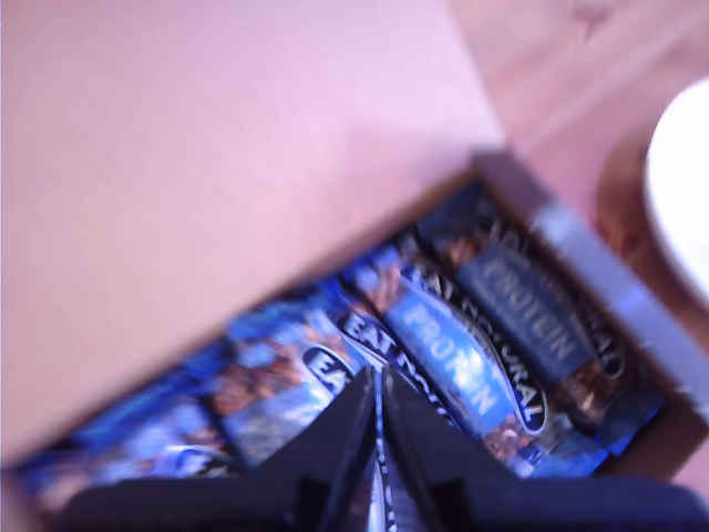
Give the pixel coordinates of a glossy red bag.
I'd need a view that shows the glossy red bag, and this one doesn't.
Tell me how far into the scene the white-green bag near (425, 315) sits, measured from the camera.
I can't answer that: there isn't a white-green bag in the photo.
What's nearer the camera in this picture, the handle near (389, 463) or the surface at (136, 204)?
I don't see the handle anywhere in the frame.
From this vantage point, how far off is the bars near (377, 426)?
0.117 m, roughly.
